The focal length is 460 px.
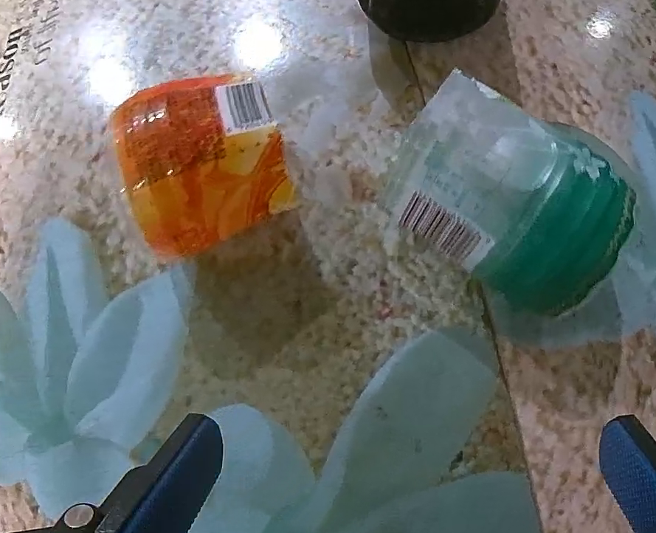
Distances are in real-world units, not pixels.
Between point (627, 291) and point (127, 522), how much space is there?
20.9cm

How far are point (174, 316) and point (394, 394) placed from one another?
0.10 metres

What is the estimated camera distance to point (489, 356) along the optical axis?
174 mm

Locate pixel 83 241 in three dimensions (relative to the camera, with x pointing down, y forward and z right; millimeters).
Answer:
(-13, 196, -119)

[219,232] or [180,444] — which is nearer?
[180,444]

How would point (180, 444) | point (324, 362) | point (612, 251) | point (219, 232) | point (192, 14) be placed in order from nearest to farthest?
point (180, 444)
point (612, 251)
point (219, 232)
point (324, 362)
point (192, 14)

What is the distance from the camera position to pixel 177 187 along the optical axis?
0.14 metres

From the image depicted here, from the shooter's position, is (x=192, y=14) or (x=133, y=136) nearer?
(x=133, y=136)

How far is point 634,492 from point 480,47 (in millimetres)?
210

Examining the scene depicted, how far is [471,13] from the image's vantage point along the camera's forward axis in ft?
0.56

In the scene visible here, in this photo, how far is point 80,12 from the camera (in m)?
0.23

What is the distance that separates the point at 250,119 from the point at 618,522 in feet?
0.75

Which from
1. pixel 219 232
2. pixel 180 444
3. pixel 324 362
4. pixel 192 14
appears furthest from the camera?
pixel 192 14

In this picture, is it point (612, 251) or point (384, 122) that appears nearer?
point (612, 251)

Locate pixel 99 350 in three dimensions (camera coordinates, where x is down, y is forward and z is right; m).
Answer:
(0.036, 0.185, -0.106)

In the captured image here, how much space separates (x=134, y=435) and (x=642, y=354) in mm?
233

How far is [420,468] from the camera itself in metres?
0.17

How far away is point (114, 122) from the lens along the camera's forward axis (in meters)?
0.14

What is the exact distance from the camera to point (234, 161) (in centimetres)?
14.1

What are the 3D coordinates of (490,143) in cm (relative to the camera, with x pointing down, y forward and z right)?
(-3.8, 12.8, 4.8)

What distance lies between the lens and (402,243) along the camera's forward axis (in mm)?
186

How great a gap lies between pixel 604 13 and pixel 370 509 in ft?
0.99

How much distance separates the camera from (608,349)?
17.0 centimetres
